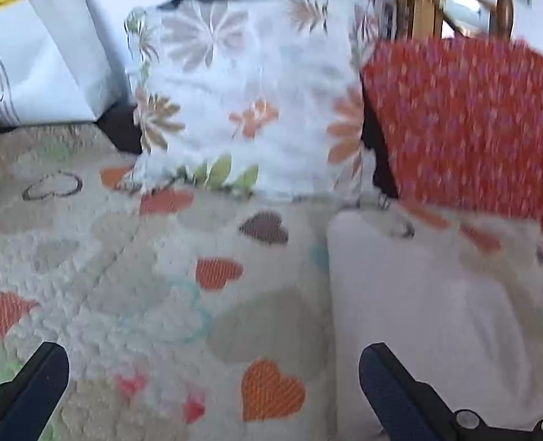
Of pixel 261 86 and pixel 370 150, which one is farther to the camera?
pixel 370 150

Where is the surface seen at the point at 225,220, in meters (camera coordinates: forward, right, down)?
(0.488, -0.065, 0.000)

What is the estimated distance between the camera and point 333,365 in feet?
0.934

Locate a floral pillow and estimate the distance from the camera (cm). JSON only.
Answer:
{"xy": [253, 94], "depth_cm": 54.7}

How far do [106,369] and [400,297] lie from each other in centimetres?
27.0

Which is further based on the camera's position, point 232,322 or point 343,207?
point 343,207

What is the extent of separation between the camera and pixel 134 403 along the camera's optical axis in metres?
0.215

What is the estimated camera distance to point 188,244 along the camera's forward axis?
0.430m

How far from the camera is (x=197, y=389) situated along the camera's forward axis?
0.243 meters

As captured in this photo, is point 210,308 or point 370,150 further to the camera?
point 370,150

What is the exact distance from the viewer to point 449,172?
645mm

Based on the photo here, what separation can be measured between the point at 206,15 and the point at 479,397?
2.233 ft

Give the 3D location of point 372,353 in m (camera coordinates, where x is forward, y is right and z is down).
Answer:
(0.102, 0.034, 0.042)

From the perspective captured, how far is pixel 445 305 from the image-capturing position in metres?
0.306

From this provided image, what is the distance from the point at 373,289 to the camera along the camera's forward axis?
0.310m

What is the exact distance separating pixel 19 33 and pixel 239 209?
0.569 metres

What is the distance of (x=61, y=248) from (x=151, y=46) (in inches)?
16.92

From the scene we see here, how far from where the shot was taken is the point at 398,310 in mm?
290

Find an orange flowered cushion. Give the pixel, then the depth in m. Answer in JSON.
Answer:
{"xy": [482, 122], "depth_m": 0.585}
